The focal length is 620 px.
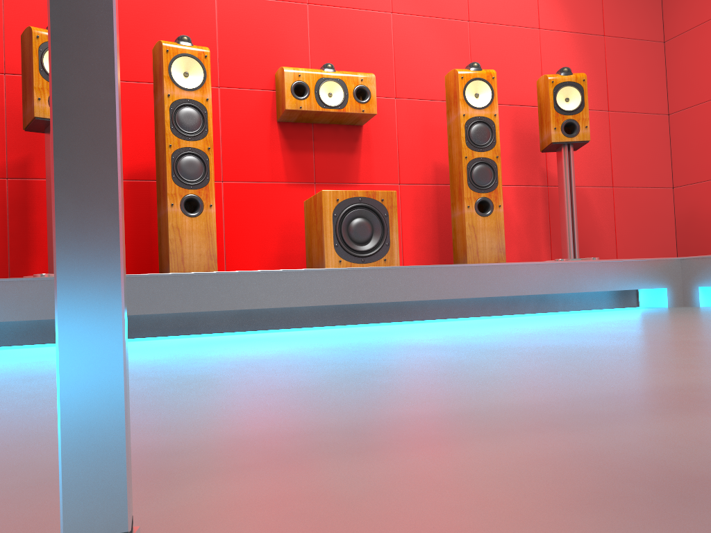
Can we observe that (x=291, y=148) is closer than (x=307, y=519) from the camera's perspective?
No

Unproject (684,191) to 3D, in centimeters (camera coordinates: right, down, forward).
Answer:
(218, -49, 408)

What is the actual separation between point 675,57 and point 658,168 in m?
0.74

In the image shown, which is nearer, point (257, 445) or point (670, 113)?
point (257, 445)

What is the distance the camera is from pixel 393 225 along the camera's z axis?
9.34 ft

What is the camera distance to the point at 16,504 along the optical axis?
0.51 metres

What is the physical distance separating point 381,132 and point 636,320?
5.85 ft

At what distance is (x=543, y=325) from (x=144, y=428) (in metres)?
1.78

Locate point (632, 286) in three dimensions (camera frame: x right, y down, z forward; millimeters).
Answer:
(1367, 98, 3042)

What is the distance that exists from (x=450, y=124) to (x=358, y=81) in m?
0.53

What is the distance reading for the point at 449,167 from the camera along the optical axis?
3311 mm

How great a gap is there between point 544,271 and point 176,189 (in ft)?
5.59

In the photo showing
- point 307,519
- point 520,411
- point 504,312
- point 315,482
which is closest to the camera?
point 307,519

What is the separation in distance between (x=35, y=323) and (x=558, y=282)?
2.27 metres

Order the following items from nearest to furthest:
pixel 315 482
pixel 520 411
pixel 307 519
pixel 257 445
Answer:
pixel 307 519 → pixel 315 482 → pixel 257 445 → pixel 520 411

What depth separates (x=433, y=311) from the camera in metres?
2.92

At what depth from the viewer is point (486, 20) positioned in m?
3.77

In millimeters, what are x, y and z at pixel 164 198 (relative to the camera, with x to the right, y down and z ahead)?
(-820, -293, 2639)

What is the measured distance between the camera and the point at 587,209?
393cm

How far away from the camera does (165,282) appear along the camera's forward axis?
235 centimetres

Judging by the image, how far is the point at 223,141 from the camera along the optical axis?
323 centimetres

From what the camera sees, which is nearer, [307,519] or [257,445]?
[307,519]

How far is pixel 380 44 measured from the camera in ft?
11.6
